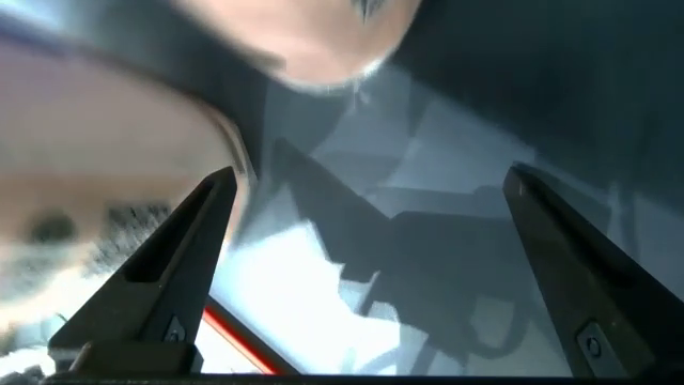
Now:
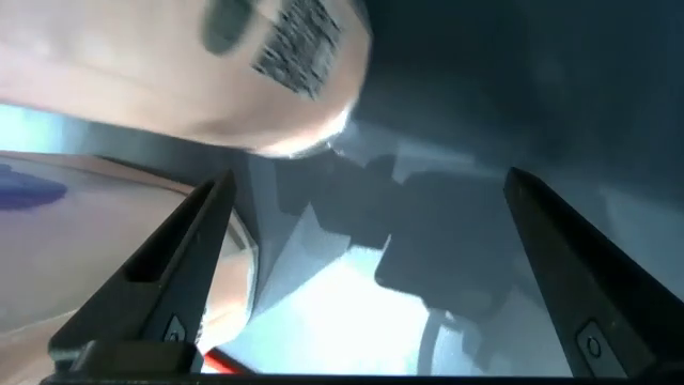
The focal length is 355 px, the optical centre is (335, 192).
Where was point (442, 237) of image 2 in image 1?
[451, 203]
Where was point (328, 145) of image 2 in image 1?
[355, 89]
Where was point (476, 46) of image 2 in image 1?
[531, 16]
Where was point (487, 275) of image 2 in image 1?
[488, 249]
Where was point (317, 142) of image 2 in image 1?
[346, 82]
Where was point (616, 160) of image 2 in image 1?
[643, 159]
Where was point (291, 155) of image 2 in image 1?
[316, 91]
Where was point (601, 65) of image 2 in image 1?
[653, 60]
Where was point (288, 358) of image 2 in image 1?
[260, 300]
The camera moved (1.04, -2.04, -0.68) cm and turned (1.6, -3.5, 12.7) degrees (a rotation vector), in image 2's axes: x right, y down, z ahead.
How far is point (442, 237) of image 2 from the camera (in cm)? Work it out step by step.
In image 1: (451, 203)
Lens distortion: small
Without the rotation = (451, 203) rotated by (-1.6, 3.5, -12.7) degrees = (476, 184)
Shift in y = 184 - 237 = -53 px
Pixels from centre = 184 - 192 = -8 px
Depth = (focal length × move down - pixels from centre × move ahead) / shift = (355 × (-2.04) - (-8) × (-0.68)) / (-53) = (-724.2 - 5.44) / (-53) = -729.64 / (-53) = 13.8 cm
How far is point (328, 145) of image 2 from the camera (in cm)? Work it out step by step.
In image 1: (355, 89)
Lens distortion: small
Without the rotation = (355, 89) rotated by (-1.6, 3.5, -12.7) degrees = (354, 95)
Shift in y = 95 - 145 = -50 px
Pixels from centre = 95 - 192 = -97 px
Depth = (focal length × move down - pixels from centre × move ahead) / shift = (355 × (-2.04) - (-97) × (-0.68)) / (-50) = (-724.2 - 65.96) / (-50) = -790.16 / (-50) = 15.8 cm
